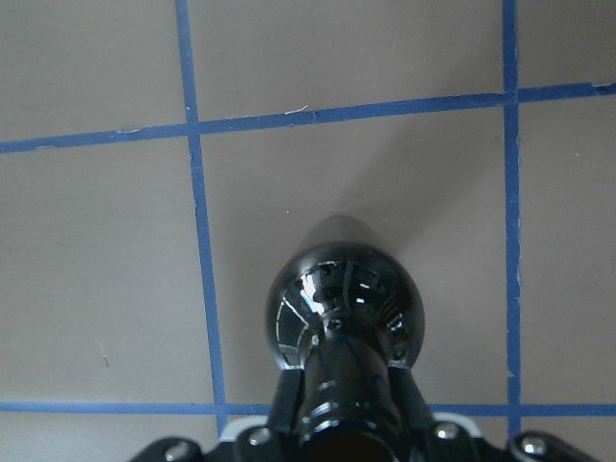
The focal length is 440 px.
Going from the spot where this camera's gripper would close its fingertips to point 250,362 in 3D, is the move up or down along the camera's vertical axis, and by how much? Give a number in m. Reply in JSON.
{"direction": "down", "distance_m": 0.053}

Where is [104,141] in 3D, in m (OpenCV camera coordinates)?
(-0.174, -0.072, 0.370)

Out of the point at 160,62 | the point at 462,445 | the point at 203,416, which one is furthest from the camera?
the point at 203,416

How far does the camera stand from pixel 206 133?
14.00 inches

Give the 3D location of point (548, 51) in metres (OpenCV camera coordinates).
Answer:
(0.164, -0.124, 0.310)

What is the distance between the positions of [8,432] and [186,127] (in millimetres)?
344

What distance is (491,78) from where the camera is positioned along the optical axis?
12.54 inches

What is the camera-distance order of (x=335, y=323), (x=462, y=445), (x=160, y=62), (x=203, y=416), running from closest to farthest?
(x=462, y=445) → (x=335, y=323) → (x=160, y=62) → (x=203, y=416)

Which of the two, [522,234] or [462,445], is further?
[522,234]

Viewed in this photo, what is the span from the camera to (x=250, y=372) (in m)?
0.377

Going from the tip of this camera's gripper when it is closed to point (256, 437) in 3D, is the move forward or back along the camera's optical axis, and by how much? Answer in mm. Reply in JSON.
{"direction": "back", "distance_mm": 47}

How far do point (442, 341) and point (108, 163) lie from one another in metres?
0.309

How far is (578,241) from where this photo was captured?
324mm

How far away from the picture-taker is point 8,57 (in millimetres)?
372

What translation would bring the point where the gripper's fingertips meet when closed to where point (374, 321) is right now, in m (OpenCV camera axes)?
(0.015, -0.021, 0.025)

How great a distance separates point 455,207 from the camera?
0.334 metres

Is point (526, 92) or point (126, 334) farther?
point (126, 334)

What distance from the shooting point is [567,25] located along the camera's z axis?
1.005 ft

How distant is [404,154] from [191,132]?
170 mm

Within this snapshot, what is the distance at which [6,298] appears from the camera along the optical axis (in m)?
0.404

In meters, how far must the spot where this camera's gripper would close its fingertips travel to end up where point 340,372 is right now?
0.032

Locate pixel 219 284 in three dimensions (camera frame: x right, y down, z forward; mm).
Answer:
(-78, 47, 371)

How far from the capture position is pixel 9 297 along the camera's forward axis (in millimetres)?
404

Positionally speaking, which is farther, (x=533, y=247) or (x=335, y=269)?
(x=533, y=247)

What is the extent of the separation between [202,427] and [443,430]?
0.331m

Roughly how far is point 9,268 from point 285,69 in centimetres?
30.4

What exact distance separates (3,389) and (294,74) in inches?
15.60
